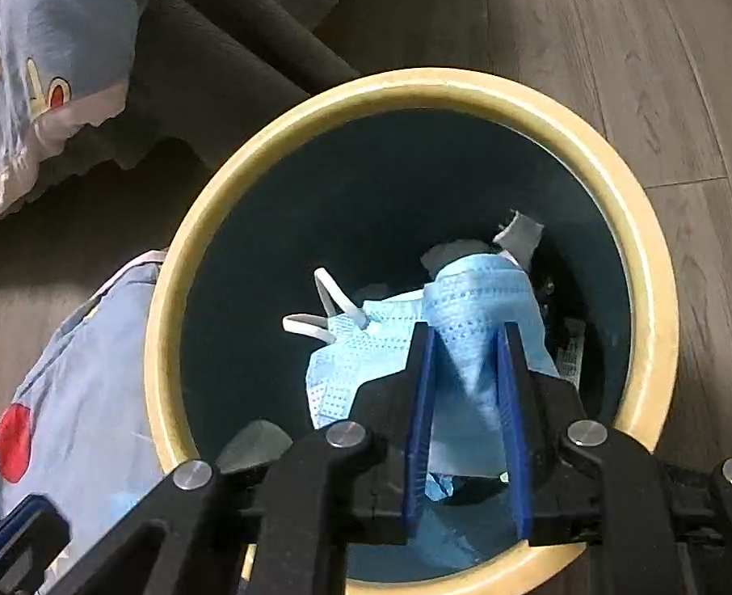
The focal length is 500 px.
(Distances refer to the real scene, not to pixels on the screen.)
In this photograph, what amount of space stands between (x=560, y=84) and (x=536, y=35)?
9.3 centimetres

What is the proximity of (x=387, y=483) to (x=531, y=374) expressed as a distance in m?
0.04

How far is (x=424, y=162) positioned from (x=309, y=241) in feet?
0.31

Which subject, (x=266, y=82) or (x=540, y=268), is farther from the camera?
(x=266, y=82)

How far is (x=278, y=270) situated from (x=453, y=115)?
0.501ft

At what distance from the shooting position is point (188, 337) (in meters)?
0.27

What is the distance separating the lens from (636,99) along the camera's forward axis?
44.6 centimetres

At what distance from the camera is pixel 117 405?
0.30 meters

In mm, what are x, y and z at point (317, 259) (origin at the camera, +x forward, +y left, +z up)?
(337, 33, 25)

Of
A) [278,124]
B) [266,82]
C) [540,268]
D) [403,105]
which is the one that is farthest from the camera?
[266,82]

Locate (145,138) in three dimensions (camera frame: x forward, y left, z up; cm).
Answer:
(49.9, 25.3, 16.4)

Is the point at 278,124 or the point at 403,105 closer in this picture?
the point at 403,105

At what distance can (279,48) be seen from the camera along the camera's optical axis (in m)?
0.41

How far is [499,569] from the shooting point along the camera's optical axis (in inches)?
6.11

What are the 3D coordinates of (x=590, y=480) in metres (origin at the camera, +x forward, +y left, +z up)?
(0.070, -0.034, -0.031)

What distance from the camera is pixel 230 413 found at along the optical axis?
0.934 ft

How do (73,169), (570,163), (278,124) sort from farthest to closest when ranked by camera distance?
(73,169) → (278,124) → (570,163)

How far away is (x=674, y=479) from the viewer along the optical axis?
6.7cm

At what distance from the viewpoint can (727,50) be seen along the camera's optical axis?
1.333 feet

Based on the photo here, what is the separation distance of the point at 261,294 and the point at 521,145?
187 mm

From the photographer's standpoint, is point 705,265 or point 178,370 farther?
point 705,265

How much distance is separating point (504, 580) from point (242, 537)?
119 millimetres

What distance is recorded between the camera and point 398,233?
0.35 metres
